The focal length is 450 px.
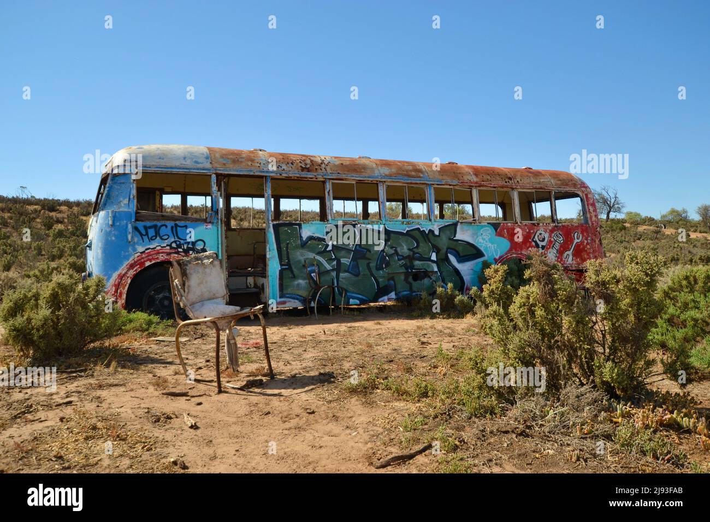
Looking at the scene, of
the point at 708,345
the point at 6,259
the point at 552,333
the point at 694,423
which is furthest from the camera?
the point at 6,259

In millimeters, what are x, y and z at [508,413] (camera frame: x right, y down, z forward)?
(1226, 1213, 3564)

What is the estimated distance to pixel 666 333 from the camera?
5.61 metres

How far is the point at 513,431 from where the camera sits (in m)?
3.34

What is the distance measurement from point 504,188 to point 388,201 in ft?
9.37

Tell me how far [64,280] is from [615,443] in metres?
5.98

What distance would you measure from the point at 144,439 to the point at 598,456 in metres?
3.14

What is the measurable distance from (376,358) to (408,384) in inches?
47.1

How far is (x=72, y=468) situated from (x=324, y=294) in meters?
6.40

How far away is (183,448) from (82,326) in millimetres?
3215

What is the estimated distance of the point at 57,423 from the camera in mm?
3467

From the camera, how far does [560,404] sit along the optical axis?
11.7ft

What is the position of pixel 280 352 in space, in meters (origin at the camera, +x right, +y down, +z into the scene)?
(-1.01, 1.25, 6.08)

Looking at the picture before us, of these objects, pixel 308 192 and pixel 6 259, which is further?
pixel 6 259

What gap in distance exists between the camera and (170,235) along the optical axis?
7.74m

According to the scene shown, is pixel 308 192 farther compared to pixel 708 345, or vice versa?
pixel 308 192

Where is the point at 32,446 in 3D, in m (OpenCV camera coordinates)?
(-2.21, 1.28, 3.06)

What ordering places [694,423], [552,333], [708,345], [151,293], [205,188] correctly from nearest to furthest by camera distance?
[694,423]
[552,333]
[708,345]
[151,293]
[205,188]

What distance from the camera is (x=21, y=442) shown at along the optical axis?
3.13m

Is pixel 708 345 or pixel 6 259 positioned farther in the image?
pixel 6 259

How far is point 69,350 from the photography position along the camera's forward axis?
542cm

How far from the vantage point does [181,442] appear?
3.24 m

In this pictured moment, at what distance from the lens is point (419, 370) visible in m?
5.11
